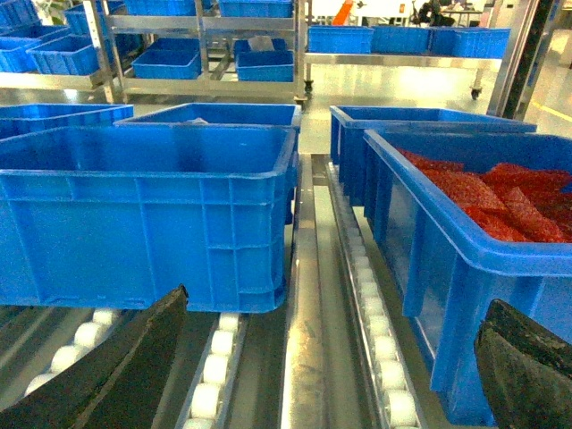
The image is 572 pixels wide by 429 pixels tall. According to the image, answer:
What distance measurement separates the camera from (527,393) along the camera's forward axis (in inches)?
3.01

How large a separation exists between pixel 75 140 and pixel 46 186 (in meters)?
0.374

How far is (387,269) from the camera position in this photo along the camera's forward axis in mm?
576

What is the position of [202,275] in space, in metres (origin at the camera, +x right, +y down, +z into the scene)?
(-0.097, 0.058, 0.384)

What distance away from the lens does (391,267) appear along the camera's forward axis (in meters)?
0.513

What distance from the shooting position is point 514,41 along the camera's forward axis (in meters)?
0.811

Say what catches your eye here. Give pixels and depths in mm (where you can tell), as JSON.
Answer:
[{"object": "blue box", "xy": [147, 214], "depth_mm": 357}, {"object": "crate", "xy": [464, 268]}]

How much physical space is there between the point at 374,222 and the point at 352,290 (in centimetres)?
14.8

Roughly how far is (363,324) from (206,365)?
183mm

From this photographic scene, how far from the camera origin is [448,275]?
1.008 ft

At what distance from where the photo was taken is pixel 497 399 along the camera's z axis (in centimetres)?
9.0

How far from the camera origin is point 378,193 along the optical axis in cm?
56.0

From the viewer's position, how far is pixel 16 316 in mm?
452

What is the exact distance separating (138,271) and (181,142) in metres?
0.354

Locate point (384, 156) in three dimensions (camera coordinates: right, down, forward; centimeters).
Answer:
(12.4, -8.8, 48.2)

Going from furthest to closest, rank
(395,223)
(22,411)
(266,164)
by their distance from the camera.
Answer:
(266,164)
(395,223)
(22,411)

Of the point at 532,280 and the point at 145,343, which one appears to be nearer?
the point at 145,343

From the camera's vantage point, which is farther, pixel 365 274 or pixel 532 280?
pixel 365 274
